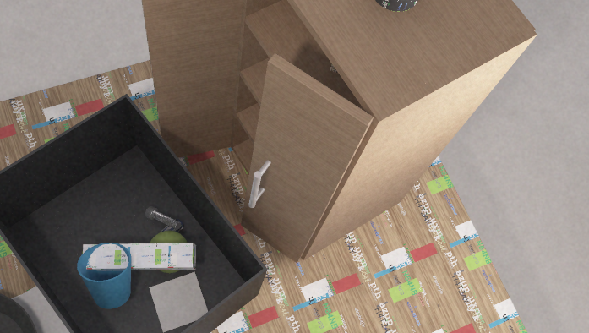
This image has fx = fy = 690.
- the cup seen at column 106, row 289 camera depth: 1.19 m.
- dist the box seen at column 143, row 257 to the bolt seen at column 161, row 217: 0.13 m.
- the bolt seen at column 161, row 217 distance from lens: 1.35 m.
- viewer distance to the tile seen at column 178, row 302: 1.32 m.
